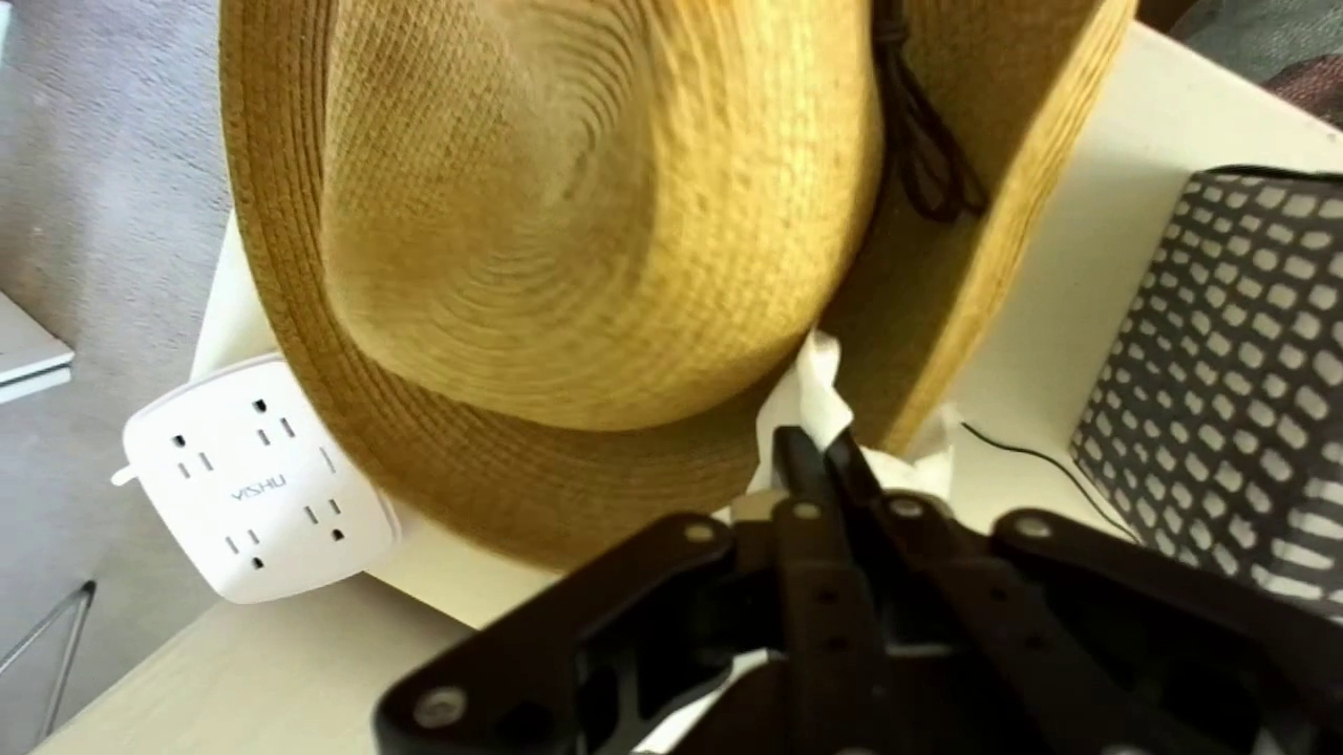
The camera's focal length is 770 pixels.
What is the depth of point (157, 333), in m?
1.120
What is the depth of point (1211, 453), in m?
0.213
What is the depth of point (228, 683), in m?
0.341
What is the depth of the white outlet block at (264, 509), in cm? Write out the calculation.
Actual span ≈ 10.2 cm
Opposite edges: (174, 390), (322, 586)
Span in the image = √((322 − 174)² + (586 − 390)²) = 246 px
Depth = focal length × actual span ÷ span in the image = 770 × 10.2 ÷ 246 = 31.9 cm
